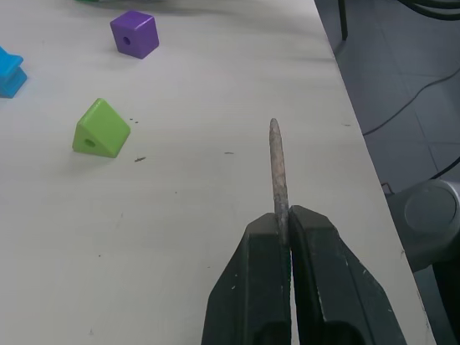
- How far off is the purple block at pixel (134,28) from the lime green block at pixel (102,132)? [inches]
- Approx. 4.8 inches.
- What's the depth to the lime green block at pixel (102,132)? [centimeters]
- Approx. 22.2 centimeters.
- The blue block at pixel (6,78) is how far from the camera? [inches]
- Approx. 10.0 inches.
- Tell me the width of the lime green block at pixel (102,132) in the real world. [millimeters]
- Approx. 31 millimeters.
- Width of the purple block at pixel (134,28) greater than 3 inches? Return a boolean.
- False
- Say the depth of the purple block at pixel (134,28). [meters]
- Approx. 0.286 meters.
